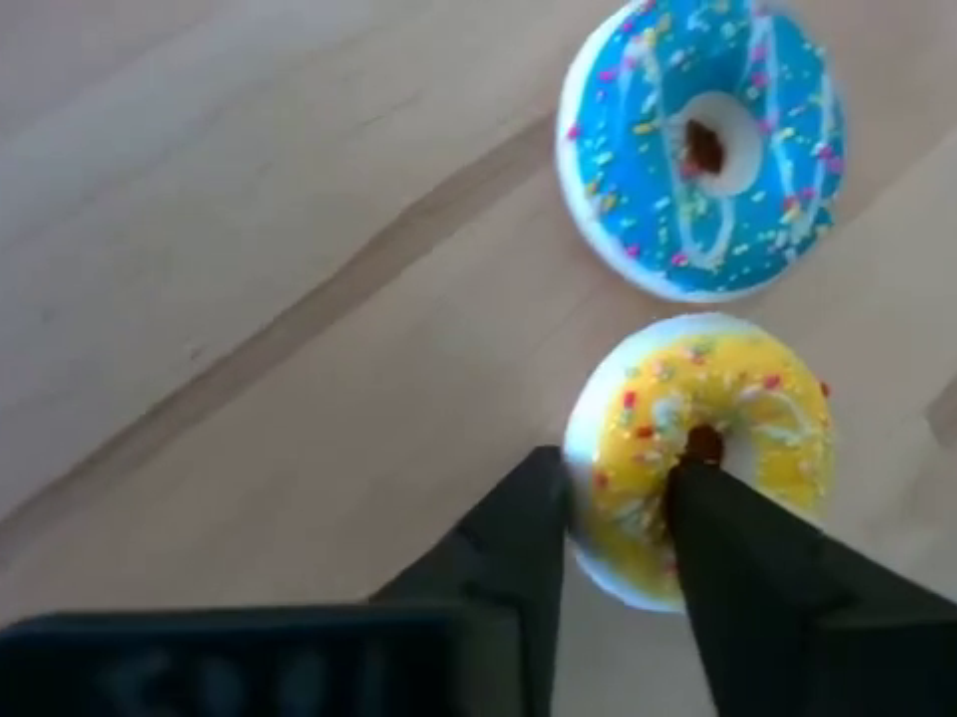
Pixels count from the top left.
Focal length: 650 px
Of left or right, which half of the picture contains the tiny blue donut at column 700, row 118?
[A] right [B] left
=> A
A caption banner slides in from one edge of the photo. From which edge, top or bottom, must it come to cover the tiny yellow donut at column 700, row 371 before the tiny blue donut at column 700, row 118?
[A] top [B] bottom
=> B
Should the operator aim the camera further right or left to frame the tiny blue donut at column 700, row 118 in the middle?
[A] right [B] left
=> A
